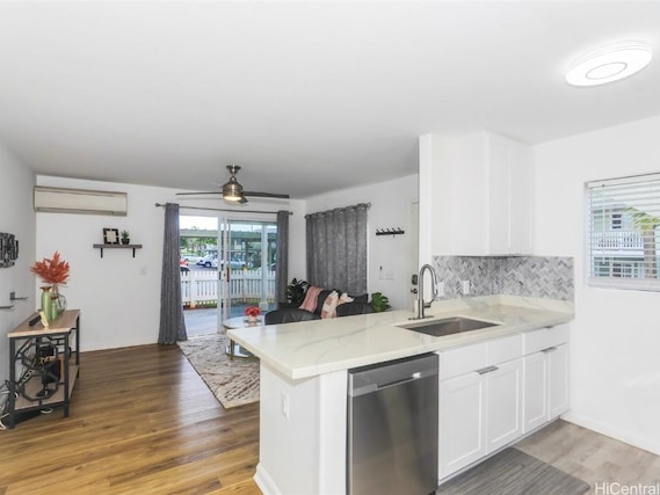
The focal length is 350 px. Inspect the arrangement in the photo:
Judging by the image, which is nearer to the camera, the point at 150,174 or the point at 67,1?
the point at 67,1

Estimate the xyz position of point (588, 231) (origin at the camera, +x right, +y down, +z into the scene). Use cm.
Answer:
(214, -13, 296)

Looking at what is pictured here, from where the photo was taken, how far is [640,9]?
1.42 m

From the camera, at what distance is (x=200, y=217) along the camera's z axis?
5867 mm

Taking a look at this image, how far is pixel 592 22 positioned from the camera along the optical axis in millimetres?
1491

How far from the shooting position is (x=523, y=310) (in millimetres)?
3166

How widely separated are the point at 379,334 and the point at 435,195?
136 centimetres

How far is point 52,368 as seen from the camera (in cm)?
316

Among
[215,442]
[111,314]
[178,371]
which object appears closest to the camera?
[215,442]

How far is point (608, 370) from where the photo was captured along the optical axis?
2.80 metres

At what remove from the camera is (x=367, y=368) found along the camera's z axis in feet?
5.75

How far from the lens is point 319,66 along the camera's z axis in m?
1.82

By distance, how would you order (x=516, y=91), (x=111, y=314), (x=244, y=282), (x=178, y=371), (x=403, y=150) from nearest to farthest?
(x=516, y=91)
(x=403, y=150)
(x=178, y=371)
(x=111, y=314)
(x=244, y=282)

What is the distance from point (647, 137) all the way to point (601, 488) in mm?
2382

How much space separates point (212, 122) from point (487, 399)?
2.74 meters

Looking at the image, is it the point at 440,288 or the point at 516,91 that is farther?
the point at 440,288

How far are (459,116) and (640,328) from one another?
6.70 feet

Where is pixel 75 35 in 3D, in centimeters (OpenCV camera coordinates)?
(-114, -95, 153)

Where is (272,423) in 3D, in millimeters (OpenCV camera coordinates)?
(-341, 1029, 2027)

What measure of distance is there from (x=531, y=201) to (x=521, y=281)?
761 mm

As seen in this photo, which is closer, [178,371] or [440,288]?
[440,288]

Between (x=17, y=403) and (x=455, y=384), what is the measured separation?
3.43 m

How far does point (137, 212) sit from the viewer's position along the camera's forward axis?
17.1 feet
